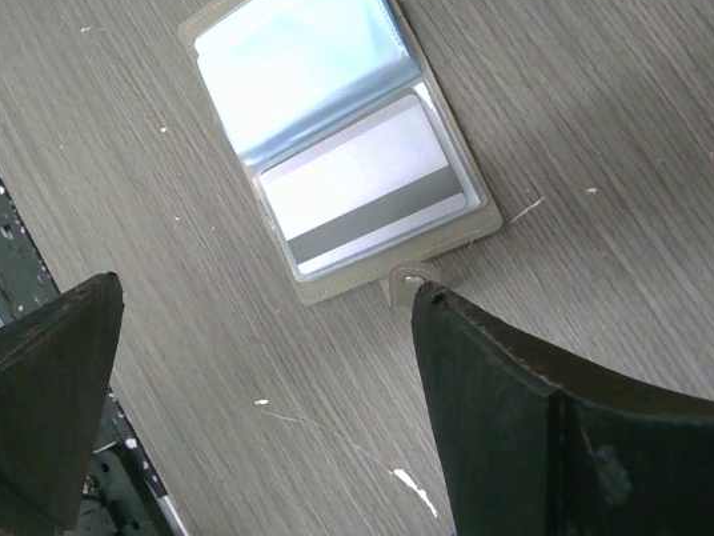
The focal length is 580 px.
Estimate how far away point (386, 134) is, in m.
0.255
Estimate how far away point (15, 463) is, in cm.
9.0
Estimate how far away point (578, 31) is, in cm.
22.6
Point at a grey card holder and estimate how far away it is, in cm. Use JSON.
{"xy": [305, 71], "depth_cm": 26.4}
